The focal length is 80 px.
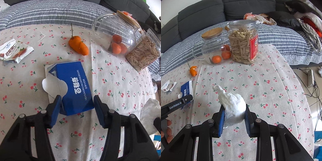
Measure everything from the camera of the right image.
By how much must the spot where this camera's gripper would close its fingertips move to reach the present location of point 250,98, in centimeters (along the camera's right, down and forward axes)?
(3.5, 0.0, 7.2)

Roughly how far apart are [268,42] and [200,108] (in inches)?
17.04

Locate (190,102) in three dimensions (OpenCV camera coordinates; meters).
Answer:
(-0.167, 0.070, 0.202)

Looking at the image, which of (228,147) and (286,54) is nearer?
(228,147)

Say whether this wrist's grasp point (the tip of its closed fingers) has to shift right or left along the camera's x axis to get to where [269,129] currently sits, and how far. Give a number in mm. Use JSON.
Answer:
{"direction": "right", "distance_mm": 39}

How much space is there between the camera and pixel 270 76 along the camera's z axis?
0.234 m

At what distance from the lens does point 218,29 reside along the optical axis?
23.0 centimetres

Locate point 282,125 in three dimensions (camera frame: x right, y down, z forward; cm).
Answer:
(4.6, 4.8, 6.4)

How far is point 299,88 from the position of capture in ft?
0.660

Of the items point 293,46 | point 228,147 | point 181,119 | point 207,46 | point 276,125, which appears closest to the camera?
point 228,147

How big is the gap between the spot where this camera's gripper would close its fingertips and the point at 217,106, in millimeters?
88

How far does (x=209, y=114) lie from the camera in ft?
0.584

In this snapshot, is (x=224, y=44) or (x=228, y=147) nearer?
(x=228, y=147)

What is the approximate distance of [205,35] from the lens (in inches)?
8.32

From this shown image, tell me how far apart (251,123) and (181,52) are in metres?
0.546

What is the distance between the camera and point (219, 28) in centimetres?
23.8

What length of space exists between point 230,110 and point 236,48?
8.42 inches

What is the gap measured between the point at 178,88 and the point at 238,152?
337 millimetres

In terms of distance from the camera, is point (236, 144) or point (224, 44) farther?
point (224, 44)

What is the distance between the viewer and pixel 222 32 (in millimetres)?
231

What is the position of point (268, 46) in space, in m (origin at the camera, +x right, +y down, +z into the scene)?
(0.138, -0.175, 0.345)

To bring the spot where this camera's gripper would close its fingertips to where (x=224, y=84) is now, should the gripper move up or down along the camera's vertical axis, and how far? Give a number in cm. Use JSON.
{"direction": "up", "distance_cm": 3.6}

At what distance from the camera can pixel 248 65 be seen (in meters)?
0.272

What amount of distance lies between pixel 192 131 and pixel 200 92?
18.7cm

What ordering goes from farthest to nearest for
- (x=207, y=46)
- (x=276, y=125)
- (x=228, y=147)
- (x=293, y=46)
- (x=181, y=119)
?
(x=293, y=46), (x=207, y=46), (x=181, y=119), (x=276, y=125), (x=228, y=147)

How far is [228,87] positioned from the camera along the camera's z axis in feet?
0.735

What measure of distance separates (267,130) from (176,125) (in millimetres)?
288
